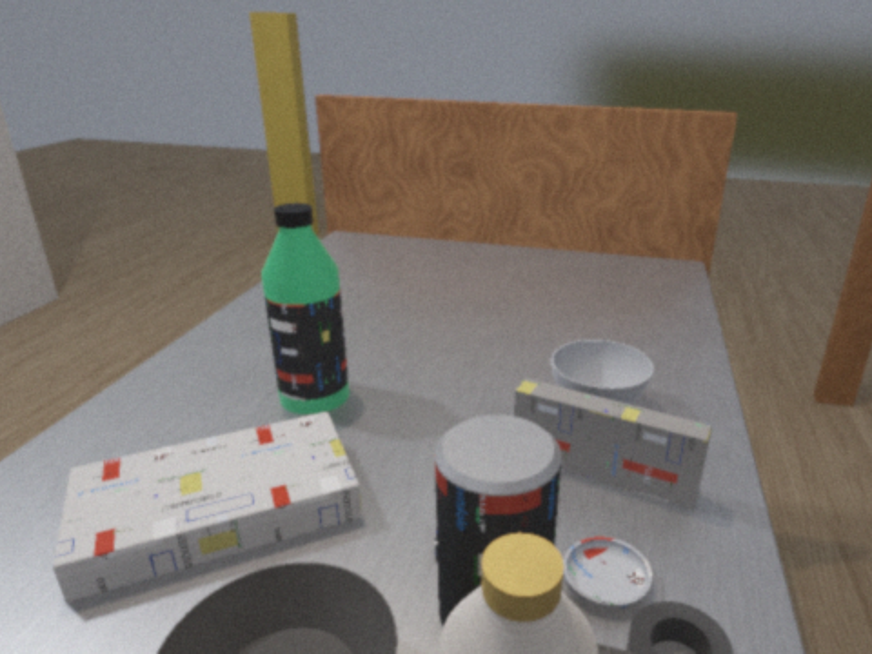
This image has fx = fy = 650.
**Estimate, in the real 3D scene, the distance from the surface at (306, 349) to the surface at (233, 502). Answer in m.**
0.16

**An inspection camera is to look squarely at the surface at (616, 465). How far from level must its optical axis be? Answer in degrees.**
0

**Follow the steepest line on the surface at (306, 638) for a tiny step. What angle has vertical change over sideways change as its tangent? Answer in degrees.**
1

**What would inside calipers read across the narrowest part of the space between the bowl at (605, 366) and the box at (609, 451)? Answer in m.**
0.04

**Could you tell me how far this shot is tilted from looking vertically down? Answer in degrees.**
64

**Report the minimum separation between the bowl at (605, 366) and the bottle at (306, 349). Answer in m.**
0.19

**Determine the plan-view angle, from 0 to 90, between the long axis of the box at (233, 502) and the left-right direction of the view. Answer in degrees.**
21

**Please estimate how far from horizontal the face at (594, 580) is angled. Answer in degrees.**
0

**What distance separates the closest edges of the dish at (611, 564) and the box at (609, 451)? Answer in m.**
0.06

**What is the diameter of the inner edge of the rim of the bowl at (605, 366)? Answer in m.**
0.09

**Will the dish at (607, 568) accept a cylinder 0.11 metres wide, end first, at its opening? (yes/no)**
no

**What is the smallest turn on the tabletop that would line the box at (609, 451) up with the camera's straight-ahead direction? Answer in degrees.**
59

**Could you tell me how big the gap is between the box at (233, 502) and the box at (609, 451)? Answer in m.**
0.13

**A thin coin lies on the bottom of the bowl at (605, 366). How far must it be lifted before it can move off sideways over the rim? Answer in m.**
0.04

